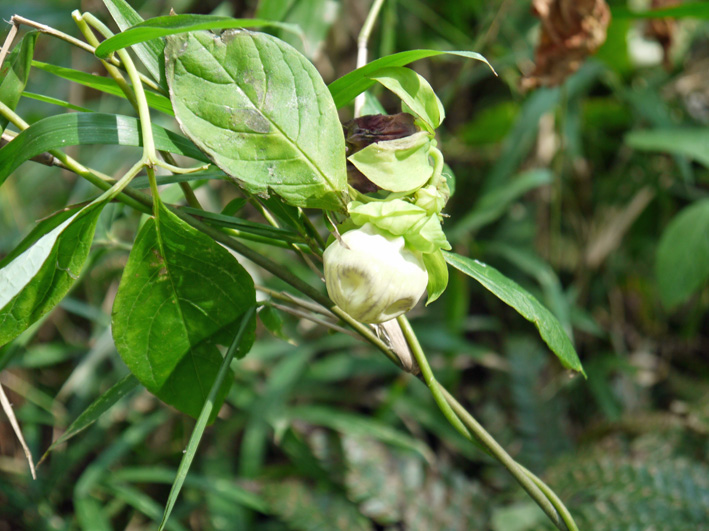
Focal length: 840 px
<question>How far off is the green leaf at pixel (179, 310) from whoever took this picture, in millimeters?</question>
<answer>198 mm</answer>
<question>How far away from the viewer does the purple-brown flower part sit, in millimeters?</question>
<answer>193 mm</answer>
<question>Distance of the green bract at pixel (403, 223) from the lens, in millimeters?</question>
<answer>177 mm</answer>
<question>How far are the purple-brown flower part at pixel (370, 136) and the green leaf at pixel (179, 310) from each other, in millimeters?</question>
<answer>60 mm</answer>
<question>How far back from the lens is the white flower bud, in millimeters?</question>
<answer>175 mm</answer>
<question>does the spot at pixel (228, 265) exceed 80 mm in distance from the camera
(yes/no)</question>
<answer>Yes</answer>
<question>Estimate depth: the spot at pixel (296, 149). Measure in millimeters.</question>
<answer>185 mm</answer>
